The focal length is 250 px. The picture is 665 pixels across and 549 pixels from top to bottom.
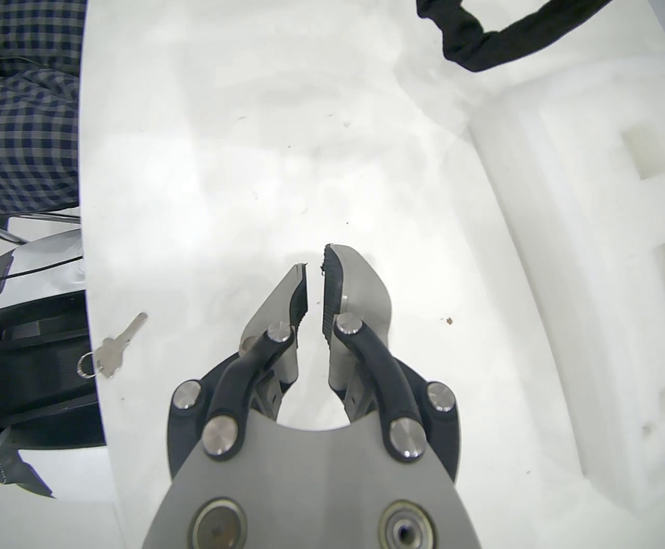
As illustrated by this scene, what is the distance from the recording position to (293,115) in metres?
0.21

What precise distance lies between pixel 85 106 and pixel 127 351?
23.6cm

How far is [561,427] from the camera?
173mm

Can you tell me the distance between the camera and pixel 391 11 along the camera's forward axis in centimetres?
20.9

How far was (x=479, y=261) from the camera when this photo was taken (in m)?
0.19

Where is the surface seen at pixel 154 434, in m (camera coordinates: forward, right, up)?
(0.191, -0.136, -0.140)

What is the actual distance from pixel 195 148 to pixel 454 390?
287 mm

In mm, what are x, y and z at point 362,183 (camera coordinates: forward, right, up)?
(198, 32, 64)

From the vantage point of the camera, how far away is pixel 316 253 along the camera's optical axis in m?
0.20

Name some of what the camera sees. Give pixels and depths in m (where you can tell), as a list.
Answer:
- cable [487, 48]
- key [116, 347]: 0.199 m

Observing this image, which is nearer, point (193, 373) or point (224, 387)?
point (224, 387)

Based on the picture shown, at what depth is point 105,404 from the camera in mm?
196

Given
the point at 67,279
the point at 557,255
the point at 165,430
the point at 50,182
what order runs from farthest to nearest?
1. the point at 67,279
2. the point at 50,182
3. the point at 165,430
4. the point at 557,255

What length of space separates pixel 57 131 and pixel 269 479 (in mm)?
453

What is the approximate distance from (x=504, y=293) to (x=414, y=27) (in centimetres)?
24.3

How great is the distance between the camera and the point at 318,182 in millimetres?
200

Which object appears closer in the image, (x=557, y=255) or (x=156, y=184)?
(x=557, y=255)

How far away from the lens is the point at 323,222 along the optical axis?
0.647ft
